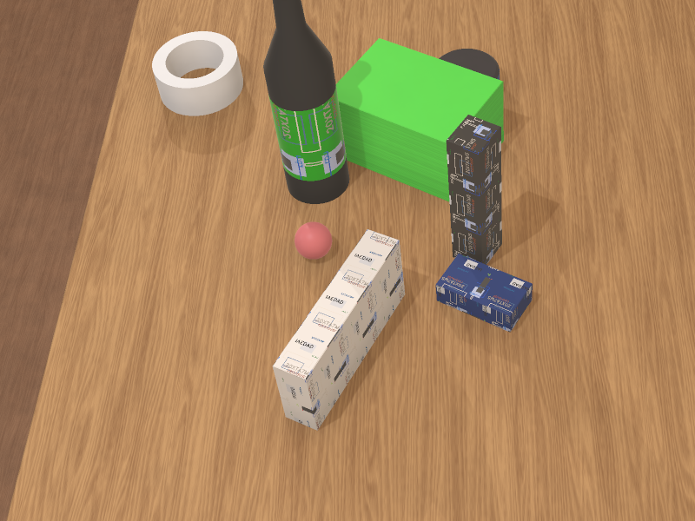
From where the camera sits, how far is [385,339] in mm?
1294

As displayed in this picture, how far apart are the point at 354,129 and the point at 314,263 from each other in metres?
0.171

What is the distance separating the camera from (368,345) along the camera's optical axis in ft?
4.199

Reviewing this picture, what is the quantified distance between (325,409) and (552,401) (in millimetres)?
230

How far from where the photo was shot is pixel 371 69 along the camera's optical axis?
143.1 centimetres

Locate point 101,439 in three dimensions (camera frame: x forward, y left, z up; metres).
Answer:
(1.248, 0.255, -0.186)

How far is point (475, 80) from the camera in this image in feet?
4.590

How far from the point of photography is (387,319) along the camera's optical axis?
51.37 inches

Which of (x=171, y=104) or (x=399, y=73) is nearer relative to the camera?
(x=399, y=73)

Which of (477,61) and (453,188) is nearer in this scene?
(453,188)

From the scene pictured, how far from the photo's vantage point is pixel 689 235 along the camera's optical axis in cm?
134.3

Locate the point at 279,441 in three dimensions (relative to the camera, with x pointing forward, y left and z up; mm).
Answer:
(1225, 69, -184)

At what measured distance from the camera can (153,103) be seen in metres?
1.579

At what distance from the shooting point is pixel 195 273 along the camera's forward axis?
138.2 cm

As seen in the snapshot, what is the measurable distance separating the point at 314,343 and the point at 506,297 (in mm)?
225

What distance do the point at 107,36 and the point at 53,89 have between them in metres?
0.222

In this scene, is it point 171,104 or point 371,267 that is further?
point 171,104
